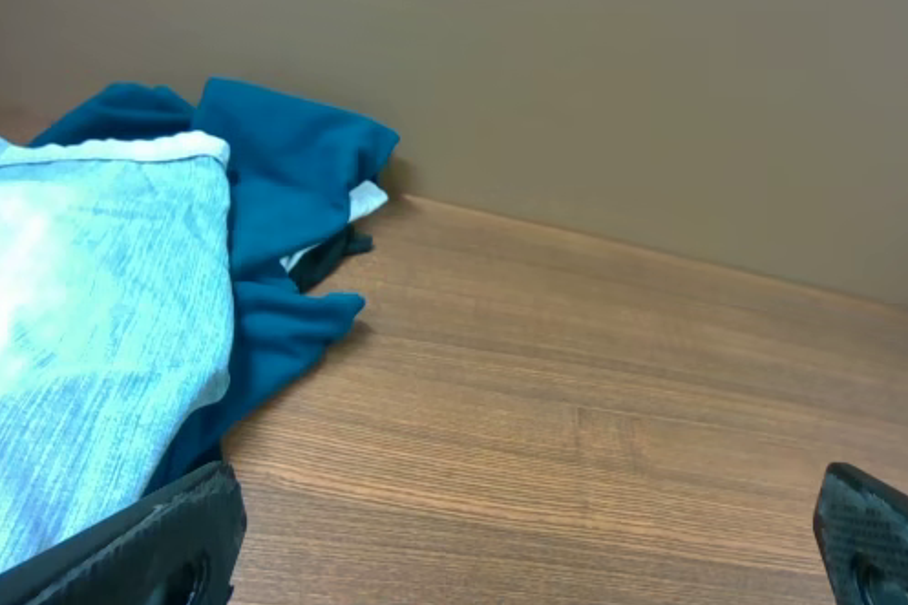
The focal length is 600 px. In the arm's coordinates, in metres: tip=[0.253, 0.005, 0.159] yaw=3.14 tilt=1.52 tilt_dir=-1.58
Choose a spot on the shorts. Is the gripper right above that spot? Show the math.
Shorts: pixel (59, 355)
Where the gripper would land: below the image
Error right in the image ≈ -0.179 m
Error up in the image ≈ 0.139 m
Image right, in the arm's axes = (cos(yaw), sin(yaw)) = (cos(3.14), sin(3.14)) = (-1.000, 0.002)
Image up, in the arm's axes = (-sin(yaw), cos(yaw)) = (-0.002, -1.000)
Move = error right × image right + error up × image up = -0.179 × (-1.000, 0.002) + 0.139 × (-0.002, -1.000) = (0.179, -0.139) m
Goal = tip + move = (0.253, 0.005) + (0.179, -0.139) = (0.432, -0.134) m
Distance to move = √(0.179² + (-0.139)²) = 0.227 m
Lined up (within 0.02 m)? 0.227 ≥ 0.02, so no
